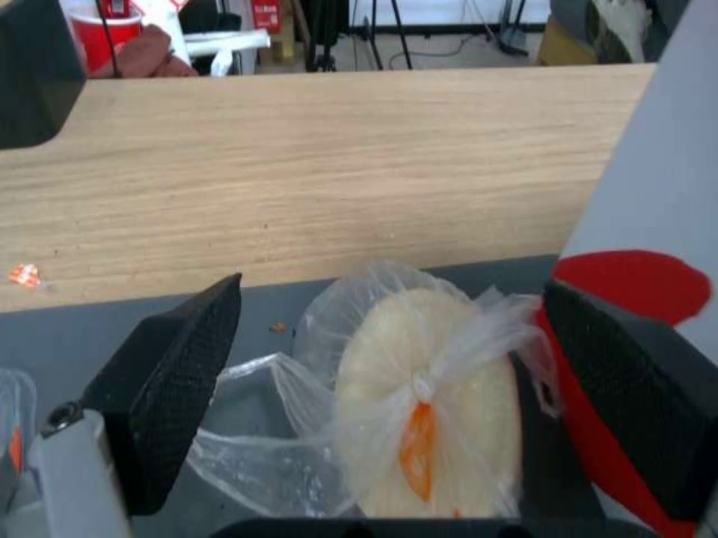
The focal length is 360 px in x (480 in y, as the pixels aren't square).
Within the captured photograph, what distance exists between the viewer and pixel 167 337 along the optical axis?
0.281 feet

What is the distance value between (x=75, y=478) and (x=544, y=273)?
25.4cm

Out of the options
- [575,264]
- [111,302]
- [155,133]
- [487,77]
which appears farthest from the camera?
[487,77]

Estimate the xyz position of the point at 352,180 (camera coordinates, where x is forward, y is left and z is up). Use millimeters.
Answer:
(300, 6, 55)

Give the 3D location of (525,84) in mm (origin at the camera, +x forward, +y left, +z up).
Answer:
(406, -185, 155)

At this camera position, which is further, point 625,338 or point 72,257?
point 72,257

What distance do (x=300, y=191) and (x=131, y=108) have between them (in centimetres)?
20.0

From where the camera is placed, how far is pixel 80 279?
234mm

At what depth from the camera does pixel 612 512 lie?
0.155 metres

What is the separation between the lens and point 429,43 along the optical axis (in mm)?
2432

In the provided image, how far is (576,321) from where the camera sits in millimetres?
103

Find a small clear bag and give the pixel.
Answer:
(419, 388)

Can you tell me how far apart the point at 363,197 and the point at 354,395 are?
16.9 cm

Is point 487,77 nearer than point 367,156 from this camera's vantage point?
No

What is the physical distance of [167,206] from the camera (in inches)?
10.85

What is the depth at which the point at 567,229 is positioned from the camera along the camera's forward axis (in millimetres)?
276

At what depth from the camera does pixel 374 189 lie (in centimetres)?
29.3

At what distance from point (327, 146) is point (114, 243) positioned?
0.174 m
